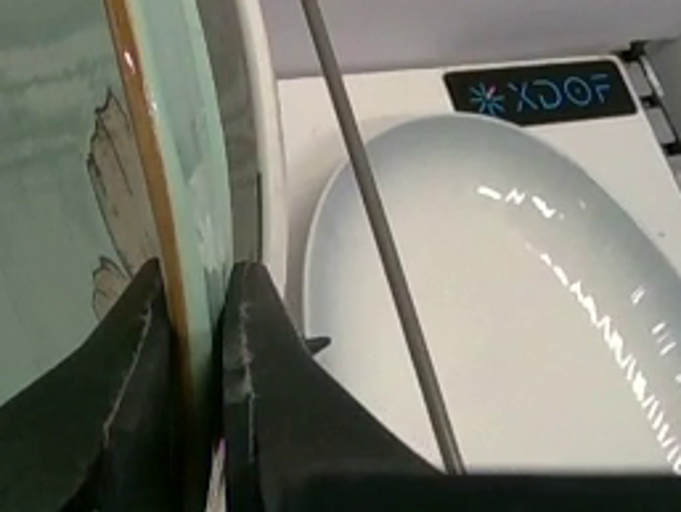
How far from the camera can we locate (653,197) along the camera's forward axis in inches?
21.19

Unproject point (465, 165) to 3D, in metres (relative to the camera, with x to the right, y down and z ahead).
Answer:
(0.055, -0.041, 0.470)

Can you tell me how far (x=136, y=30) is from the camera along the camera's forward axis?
0.12 m

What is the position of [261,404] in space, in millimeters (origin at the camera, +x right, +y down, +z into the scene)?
(-7, 13, 95)

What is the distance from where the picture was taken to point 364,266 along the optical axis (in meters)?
0.44

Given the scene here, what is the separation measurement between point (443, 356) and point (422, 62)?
0.17m

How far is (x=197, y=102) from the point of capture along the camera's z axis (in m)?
0.13

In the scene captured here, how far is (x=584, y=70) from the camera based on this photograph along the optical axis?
21.95 inches

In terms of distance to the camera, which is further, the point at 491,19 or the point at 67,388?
the point at 491,19

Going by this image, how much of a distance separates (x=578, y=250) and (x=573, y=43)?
0.451 ft

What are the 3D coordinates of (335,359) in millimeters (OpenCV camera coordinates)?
(-3, 41, 422)

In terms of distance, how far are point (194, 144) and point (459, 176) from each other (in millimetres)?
354

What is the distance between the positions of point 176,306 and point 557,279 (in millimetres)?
375

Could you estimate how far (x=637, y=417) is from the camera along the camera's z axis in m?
0.47

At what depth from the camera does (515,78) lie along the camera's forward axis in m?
0.54

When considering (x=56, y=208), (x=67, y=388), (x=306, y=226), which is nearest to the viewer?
(x=67, y=388)

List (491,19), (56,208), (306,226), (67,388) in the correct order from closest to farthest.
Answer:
(67,388), (56,208), (306,226), (491,19)

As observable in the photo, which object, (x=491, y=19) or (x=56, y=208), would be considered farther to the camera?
(x=491, y=19)

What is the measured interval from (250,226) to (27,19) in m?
0.06

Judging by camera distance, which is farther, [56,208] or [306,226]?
[306,226]

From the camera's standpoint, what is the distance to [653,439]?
46.6 centimetres

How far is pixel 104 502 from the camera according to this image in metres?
0.08

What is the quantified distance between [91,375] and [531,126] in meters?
0.45
